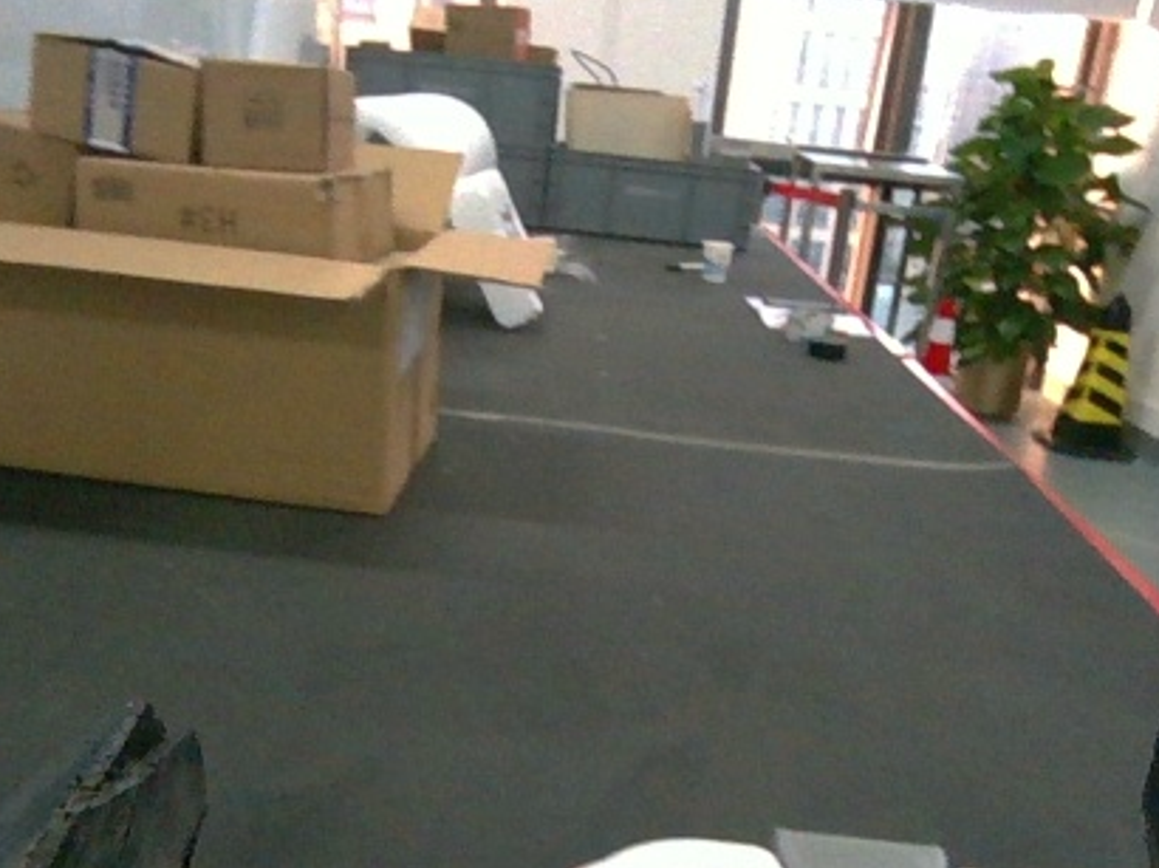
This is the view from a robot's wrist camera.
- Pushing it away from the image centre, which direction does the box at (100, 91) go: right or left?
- left
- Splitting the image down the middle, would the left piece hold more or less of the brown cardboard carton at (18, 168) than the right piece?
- more
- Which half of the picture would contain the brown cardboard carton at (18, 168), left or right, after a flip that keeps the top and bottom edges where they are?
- right
